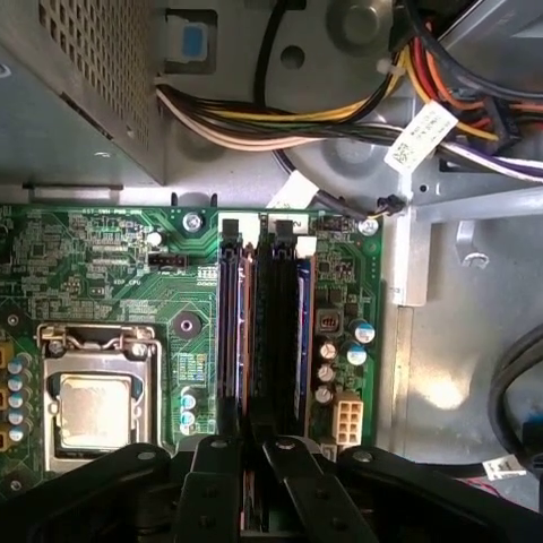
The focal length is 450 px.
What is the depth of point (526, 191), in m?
0.115
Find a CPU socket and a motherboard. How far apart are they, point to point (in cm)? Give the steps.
CPU socket: pixel (102, 370), depth ≈ 18.8 cm
Motherboard: pixel (27, 339), depth ≈ 19.2 cm
Difference across the image ≈ 3.5 cm
Depth difference = 19.2 - 18.8 = 0.4 cm
Total distance = √(difference across the image² + depth difference²) = √(3.5² + 0.4²) = 3.5 cm
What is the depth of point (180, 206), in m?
0.185
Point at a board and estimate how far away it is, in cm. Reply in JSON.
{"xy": [62, 265], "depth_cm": 18.9}
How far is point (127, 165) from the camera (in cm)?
13.7
